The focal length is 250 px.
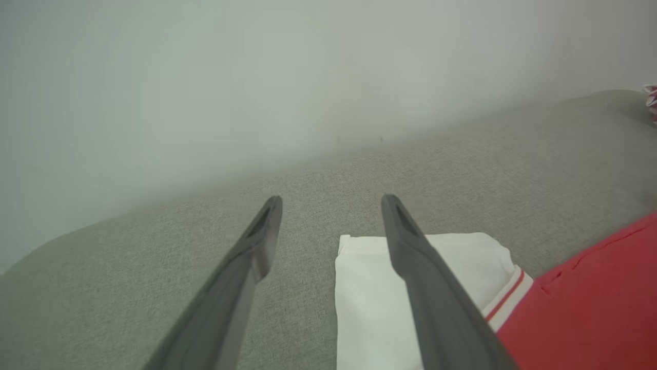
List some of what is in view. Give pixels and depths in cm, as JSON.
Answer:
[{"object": "pale wall", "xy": [205, 77], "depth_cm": 33.7}]

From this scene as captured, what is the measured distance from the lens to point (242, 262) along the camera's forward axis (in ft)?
0.25

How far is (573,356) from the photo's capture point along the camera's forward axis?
6.22 inches

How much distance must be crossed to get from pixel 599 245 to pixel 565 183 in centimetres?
8.7

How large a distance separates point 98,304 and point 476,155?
0.43m

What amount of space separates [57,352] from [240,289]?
0.814ft

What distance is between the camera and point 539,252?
0.21 m

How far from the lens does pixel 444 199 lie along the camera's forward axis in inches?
10.25

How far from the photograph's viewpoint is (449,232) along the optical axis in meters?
0.23

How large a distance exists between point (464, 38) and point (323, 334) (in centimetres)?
49.7

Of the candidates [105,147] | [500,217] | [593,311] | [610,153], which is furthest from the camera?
[105,147]

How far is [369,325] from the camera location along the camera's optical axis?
181 millimetres

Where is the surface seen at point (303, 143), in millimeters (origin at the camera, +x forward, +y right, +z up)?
(454, -48, 94)

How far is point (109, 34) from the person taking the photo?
27.4 centimetres

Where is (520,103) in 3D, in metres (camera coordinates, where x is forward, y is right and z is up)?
(0.564, 0.439, 0.213)

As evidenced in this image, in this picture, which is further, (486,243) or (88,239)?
(88,239)

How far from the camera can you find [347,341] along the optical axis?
0.17 meters

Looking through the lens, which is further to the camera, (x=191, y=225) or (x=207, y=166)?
(x=207, y=166)
